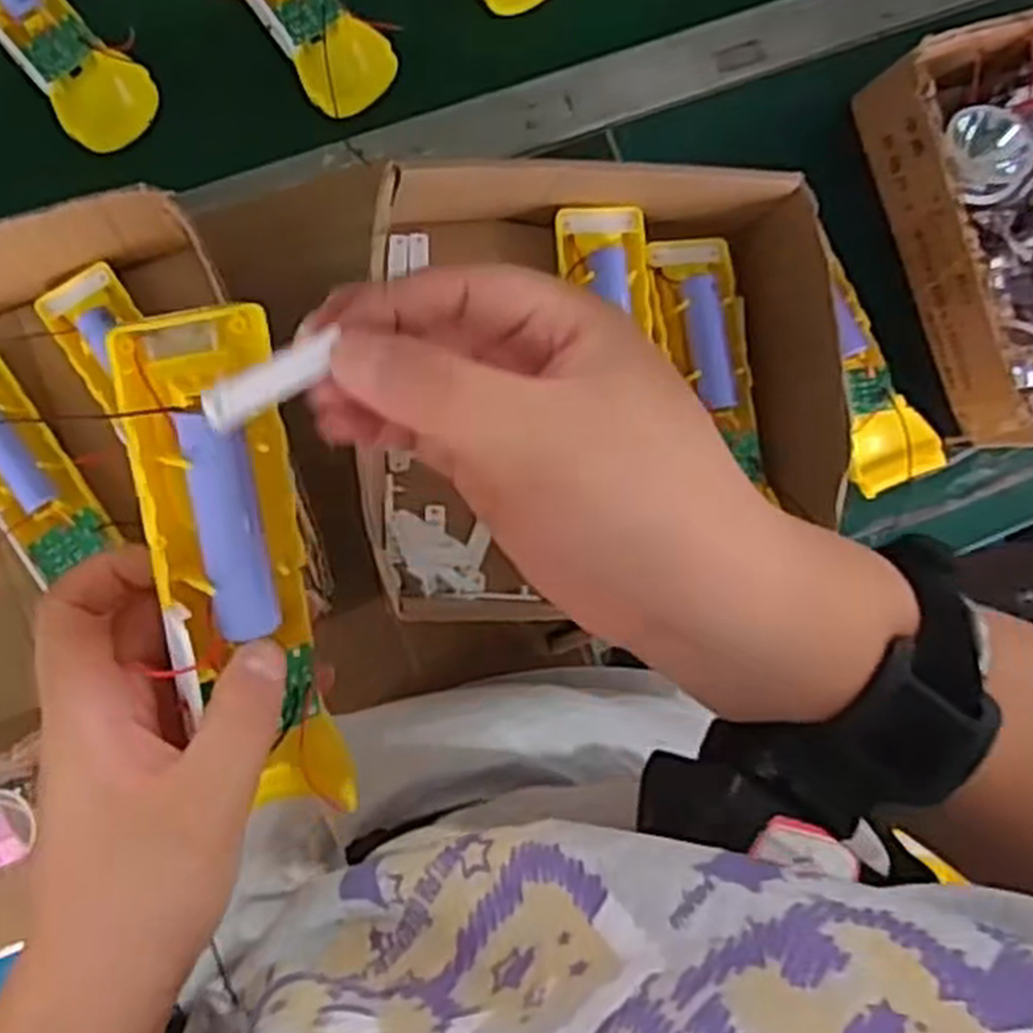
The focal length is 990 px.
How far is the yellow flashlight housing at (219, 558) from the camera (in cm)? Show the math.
Edges: (181, 314), (275, 802)
True span ≈ 14.1 cm
Span in pixels = √((275 - 181)² + (802 - 314)²) = 497 px
Depth = focal length · true span / span in pixels = 990 · 14.1 / 497 = 28.1 cm
